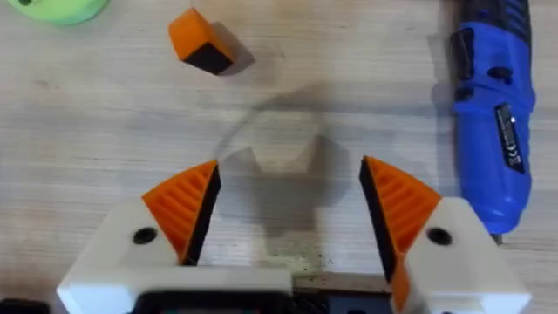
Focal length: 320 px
What's the range from the camera to point column 281, row 257?
Options: 73.6 in | 20.9 in | 39.2 in | 11.1 in
=> 11.1 in
what is distance of point column 103, row 18 to the camera
Options: 10.2 in | 20.9 in | 5.0 in
=> 10.2 in
Compute the depth of point column 104, row 91 in camera coordinates.
Options: 10.5 in | 6.1 in
=> 10.5 in
How far back from the lens is point column 185, row 149?
Options: 5.9 in | 3.2 in | 19.5 in | 10.7 in
=> 10.7 in
Looking at this photo, what's the depth of point column 318, row 37?
Options: 10.2 in | 7.1 in
=> 10.2 in
the depth at point column 462, row 147?
Options: 9.6 in | 4.4 in | 21.0 in
=> 9.6 in
Check: point column 91, row 221 nearer than 5 in to camera?
Options: No | Yes
=> No
